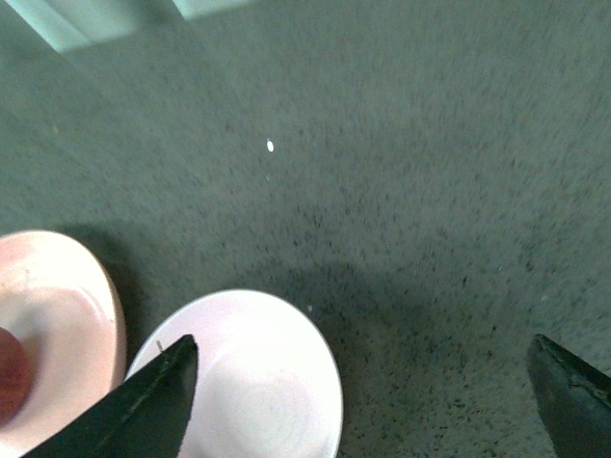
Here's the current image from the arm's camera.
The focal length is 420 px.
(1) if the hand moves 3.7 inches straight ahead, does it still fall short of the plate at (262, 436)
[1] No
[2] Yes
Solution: [1]
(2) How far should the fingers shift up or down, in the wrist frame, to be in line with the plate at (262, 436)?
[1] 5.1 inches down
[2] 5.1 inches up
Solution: [1]
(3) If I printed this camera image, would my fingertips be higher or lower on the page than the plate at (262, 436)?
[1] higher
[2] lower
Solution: [1]
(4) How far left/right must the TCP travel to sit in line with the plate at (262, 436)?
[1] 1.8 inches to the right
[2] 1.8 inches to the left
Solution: [2]
